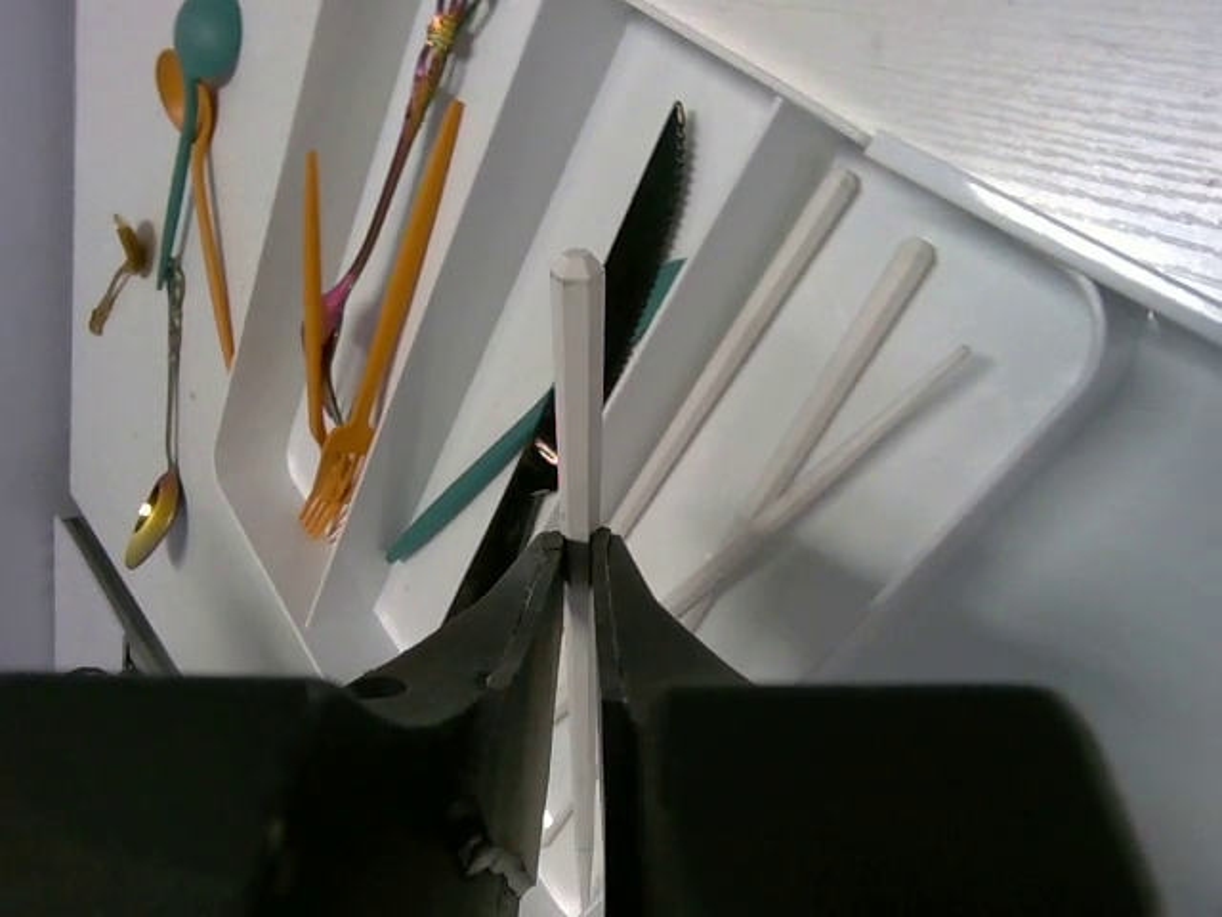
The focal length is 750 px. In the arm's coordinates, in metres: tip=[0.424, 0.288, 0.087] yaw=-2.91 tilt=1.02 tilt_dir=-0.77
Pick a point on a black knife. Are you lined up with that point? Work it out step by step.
Black knife: pixel (646, 230)
Going straight down, the gripper lands at: (752, 517)
Error right in the image ~ -0.030 m
Error up in the image ~ 0.078 m
Image right, in the arm's axes = (cos(yaw), sin(yaw)) = (cos(-2.91), sin(-2.91)) = (-0.973, -0.230)
Image up, in the arm's axes = (-sin(yaw), cos(yaw)) = (0.230, -0.973)
Move = error right * image right + error up * image up = -0.030 * (-0.973, -0.230) + 0.078 * (0.230, -0.973) = (0.047, -0.069) m
Target = tip + move = (0.424, 0.288) + (0.047, -0.069) = (0.471, 0.219) m
Length of the move = sqrt(0.047**2 + (-0.069)**2) = 0.083 m
Lined up (within 0.02 m)? 0.083 >= 0.02, so no
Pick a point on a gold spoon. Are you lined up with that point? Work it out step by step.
Gold spoon: pixel (159, 511)
Going straight down, the gripper lands at: (752, 517)
Error right in the image ~ -0.428 m
Error up in the image ~ -0.042 m
Image right, in the arm's axes = (cos(yaw), sin(yaw)) = (cos(-2.91), sin(-2.91)) = (-0.973, -0.230)
Image up, in the arm's axes = (-sin(yaw), cos(yaw)) = (0.230, -0.973)
Move = error right * image right + error up * image up = -0.428 * (-0.973, -0.230) + (-0.042) * (0.230, -0.973) = (0.407, 0.139) m
Target = tip + move = (0.424, 0.288) + (0.407, 0.139) = (0.831, 0.427) m
Length of the move = sqrt(0.407**2 + 0.139**2) = 0.430 m
Lined up (within 0.02 m)? 0.430 >= 0.02, so no
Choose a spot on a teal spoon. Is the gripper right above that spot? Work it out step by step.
Teal spoon: pixel (197, 42)
Going straight down, the gripper lands at: (752, 517)
Error right in the image ~ -0.310 m
Error up in the image ~ 0.208 m
Image right, in the arm's axes = (cos(yaw), sin(yaw)) = (cos(-2.91), sin(-2.91)) = (-0.973, -0.230)
Image up, in the arm's axes = (-sin(yaw), cos(yaw)) = (0.230, -0.973)
Move = error right * image right + error up * image up = -0.310 * (-0.973, -0.230) + 0.208 * (0.230, -0.973) = (0.349, -0.131) m
Target = tip + move = (0.424, 0.288) + (0.349, -0.131) = (0.773, 0.157) m
Length of the move = sqrt(0.349**2 + (-0.131)**2) = 0.373 m
Lined up (within 0.02 m)? 0.373 >= 0.02, so no
